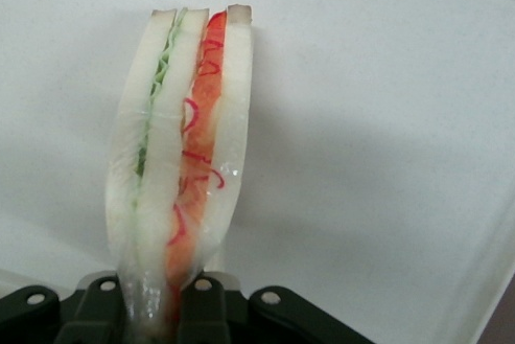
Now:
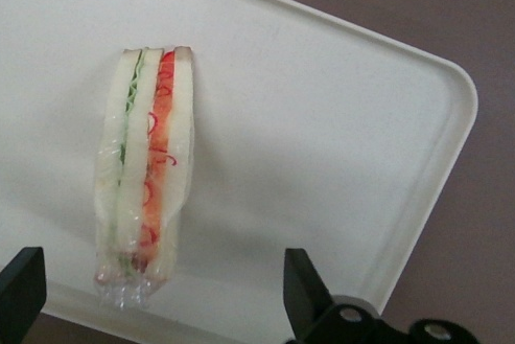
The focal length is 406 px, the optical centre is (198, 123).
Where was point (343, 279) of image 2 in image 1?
[431, 281]
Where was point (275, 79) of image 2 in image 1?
[341, 34]
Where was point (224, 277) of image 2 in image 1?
[281, 283]
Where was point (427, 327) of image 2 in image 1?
on the gripper
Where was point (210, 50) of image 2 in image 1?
[256, 1]
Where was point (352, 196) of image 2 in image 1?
[444, 179]
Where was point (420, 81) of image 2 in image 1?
out of view
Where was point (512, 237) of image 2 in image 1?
out of view
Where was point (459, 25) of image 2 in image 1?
out of view
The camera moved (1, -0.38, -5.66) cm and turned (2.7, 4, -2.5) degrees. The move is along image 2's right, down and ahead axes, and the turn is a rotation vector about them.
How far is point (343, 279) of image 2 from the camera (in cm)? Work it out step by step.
Match in image 1: (431, 281)
Lens distortion: small
Without the rotation = (431, 281) rotated by (-2.7, -4, 2.5) degrees = (392, 307)
Parallax in x = 392 - 343 = 49 px
Pixels from centre = 392 - 198 = 194 px
Depth = (focal length · move right - pixels from centre · move ahead) / parallax = (406 · 1 - 194 · (-5.66)) / 49 = (406 - (-1098.04)) / 49 = 1504.04 / 49 = 30.7 cm
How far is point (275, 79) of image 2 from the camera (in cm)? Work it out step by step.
Match in image 1: (341, 34)
Lens distortion: small
Without the rotation = (341, 34) rotated by (-2.7, -4, 2.5) degrees = (312, 61)
Parallax in x = 312 - 275 = 37 px
Pixels from centre = 312 - 198 = 114 px
Depth = (focal length · move right - pixels from centre · move ahead) / parallax = (406 · 1 - 114 · (-5.66)) / 37 = (406 - (-645.24)) / 37 = 1051.24 / 37 = 28.4 cm
